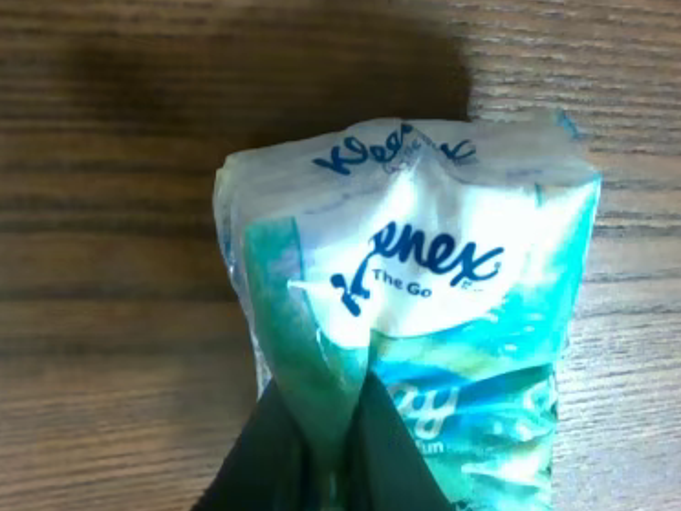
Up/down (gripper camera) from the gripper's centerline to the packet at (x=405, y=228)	up
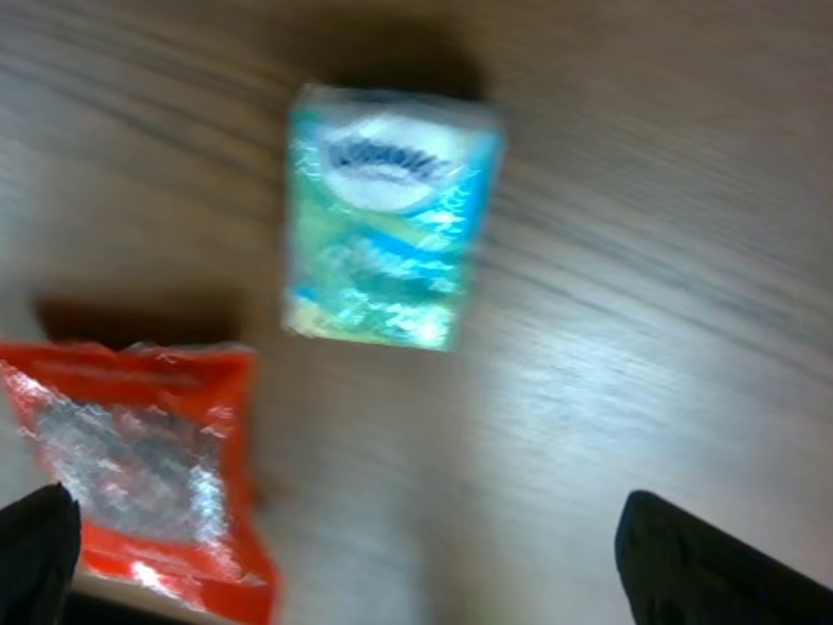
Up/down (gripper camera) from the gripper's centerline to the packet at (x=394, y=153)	up
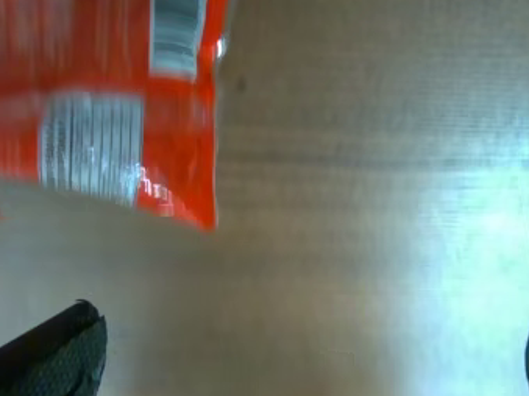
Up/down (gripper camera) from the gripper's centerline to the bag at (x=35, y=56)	up
